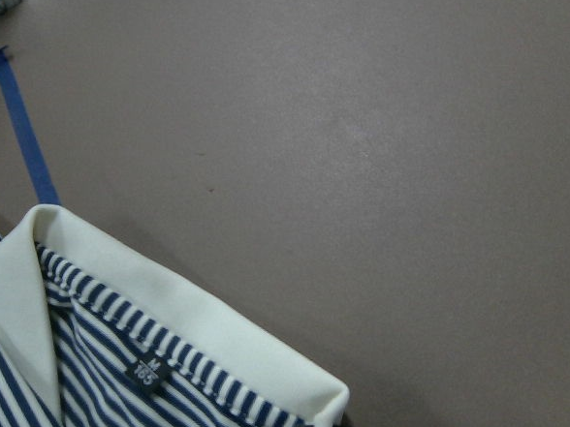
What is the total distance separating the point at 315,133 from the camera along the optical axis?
0.718ft

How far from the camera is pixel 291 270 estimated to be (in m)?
0.195

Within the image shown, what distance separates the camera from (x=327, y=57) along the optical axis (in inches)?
9.27

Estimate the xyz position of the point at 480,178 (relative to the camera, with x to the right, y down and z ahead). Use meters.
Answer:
(0.086, -0.015, 0.196)

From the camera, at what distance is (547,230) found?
0.183 m

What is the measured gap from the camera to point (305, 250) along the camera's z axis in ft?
0.648

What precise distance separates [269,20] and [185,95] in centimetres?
6.4

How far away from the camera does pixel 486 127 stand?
205mm

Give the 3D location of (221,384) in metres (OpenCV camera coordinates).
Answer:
(-0.024, 0.064, 0.168)

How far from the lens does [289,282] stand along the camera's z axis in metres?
0.193

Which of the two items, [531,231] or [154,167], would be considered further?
[154,167]

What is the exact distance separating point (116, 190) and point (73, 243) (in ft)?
0.130

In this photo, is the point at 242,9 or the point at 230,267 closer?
the point at 230,267

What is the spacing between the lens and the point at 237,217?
209mm

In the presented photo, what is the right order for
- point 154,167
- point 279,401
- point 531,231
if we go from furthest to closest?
point 154,167
point 531,231
point 279,401

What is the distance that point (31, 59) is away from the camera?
27.3 cm

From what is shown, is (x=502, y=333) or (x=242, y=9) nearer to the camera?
(x=502, y=333)

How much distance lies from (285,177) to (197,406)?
0.105 m

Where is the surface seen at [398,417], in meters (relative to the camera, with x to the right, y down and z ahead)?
(0.042, 0.076, 0.167)

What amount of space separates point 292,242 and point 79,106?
14.9 centimetres

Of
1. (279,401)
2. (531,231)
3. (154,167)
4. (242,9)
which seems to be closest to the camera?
(279,401)

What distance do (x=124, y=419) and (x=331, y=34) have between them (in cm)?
20.7

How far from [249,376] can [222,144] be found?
0.373 feet
